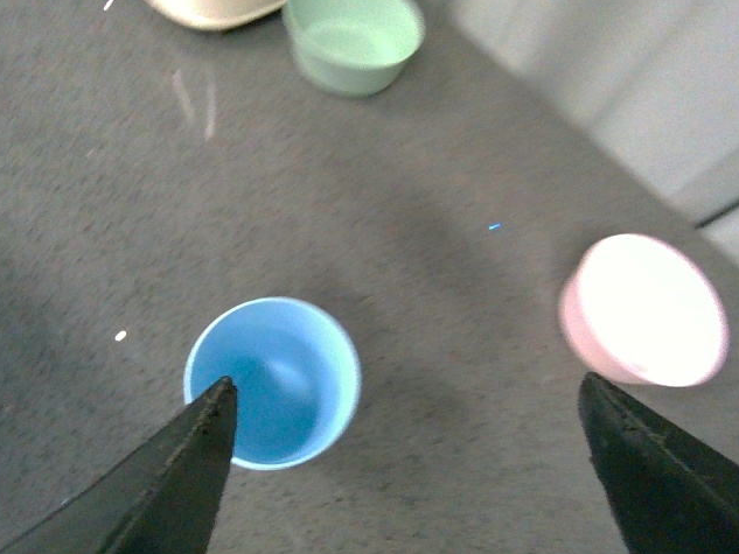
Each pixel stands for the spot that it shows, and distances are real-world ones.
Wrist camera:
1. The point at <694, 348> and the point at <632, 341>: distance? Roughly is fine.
42 mm
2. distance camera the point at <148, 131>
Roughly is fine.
360 mm
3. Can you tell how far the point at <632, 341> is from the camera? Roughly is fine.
372 mm
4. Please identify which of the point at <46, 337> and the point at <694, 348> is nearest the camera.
The point at <46, 337>
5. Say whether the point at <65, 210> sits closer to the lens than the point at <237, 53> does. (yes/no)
Yes
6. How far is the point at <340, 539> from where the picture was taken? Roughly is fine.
270 mm
